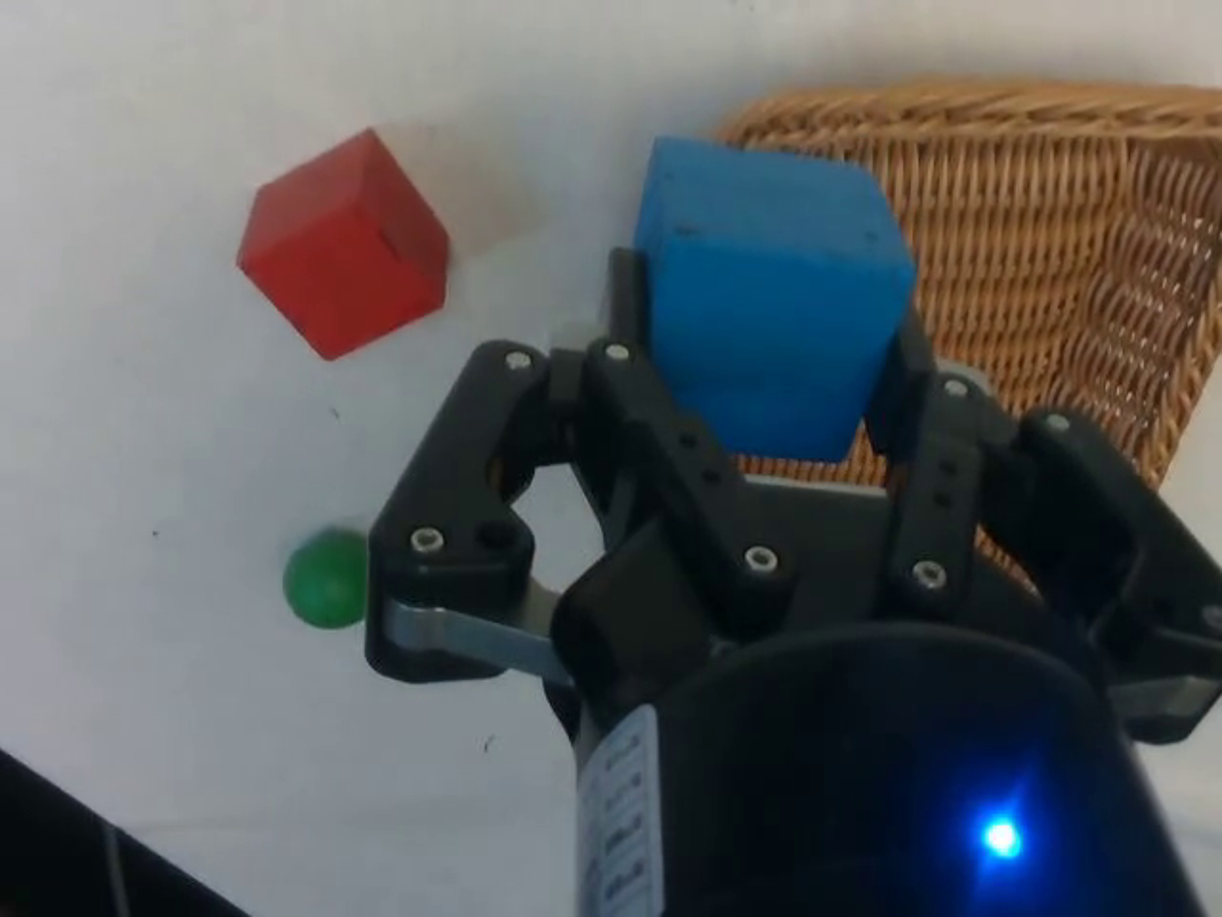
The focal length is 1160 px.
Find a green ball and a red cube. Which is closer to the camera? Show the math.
Green ball: at (329, 568), depth ≈ 50.7 cm
Red cube: at (346, 247), depth ≈ 37.9 cm
Comparison: 37.9 < 50.7
Closer: red cube
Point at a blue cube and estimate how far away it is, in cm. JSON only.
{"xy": [760, 310], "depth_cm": 20.1}
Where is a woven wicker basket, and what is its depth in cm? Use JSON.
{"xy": [1058, 205], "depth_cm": 41.9}
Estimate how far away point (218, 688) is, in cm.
60.9
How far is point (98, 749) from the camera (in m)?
0.64
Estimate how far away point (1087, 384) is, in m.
0.46
